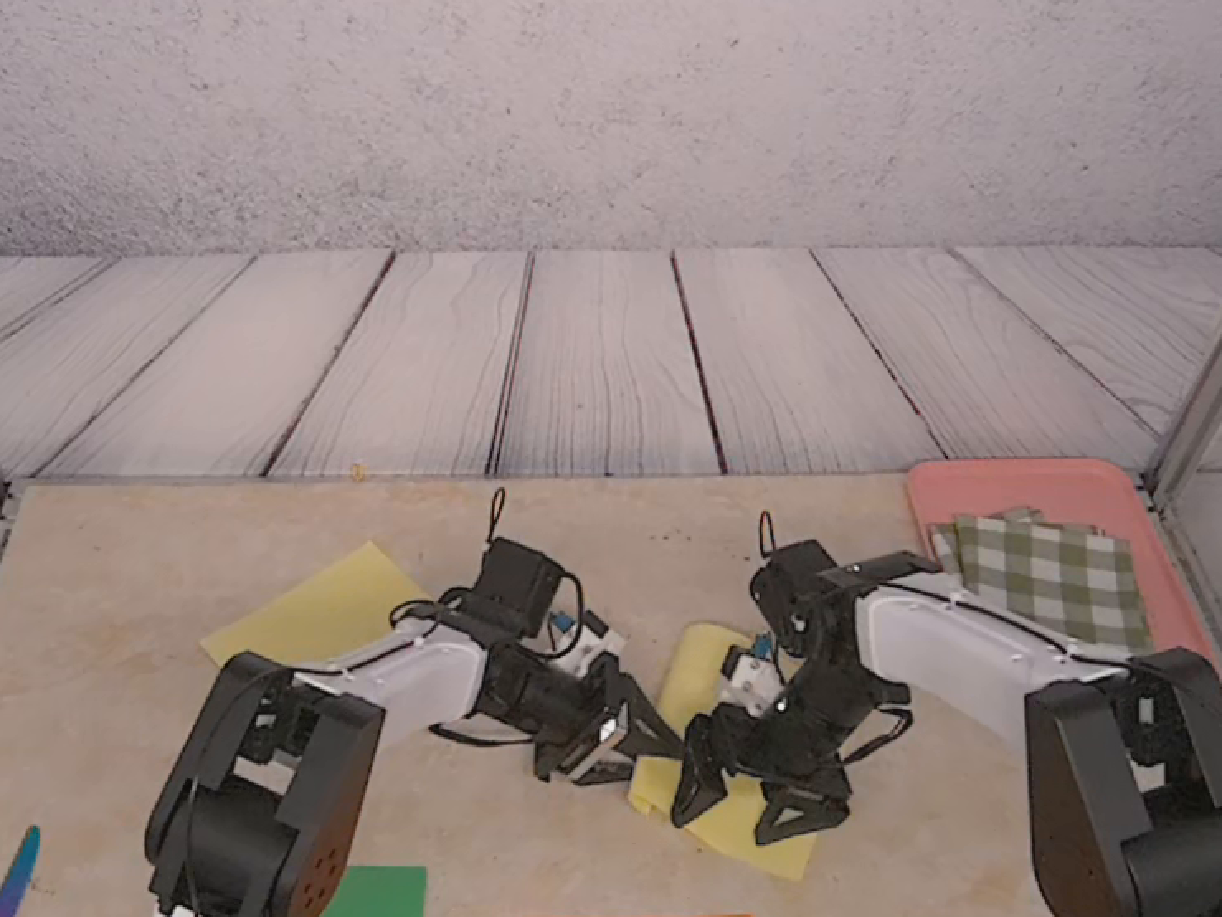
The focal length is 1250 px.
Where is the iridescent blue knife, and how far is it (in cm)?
(9, 902), 95.1 cm
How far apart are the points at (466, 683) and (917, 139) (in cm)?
58.0
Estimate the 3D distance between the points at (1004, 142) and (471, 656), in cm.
61.2
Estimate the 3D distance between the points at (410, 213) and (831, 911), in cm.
65.9
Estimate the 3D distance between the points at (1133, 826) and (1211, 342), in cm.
74.7
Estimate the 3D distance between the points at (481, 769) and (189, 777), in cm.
38.5
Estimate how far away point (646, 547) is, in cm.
119.3
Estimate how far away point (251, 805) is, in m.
0.654
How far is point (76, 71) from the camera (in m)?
0.960
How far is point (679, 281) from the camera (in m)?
1.105
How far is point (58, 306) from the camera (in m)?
1.121
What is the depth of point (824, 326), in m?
1.139
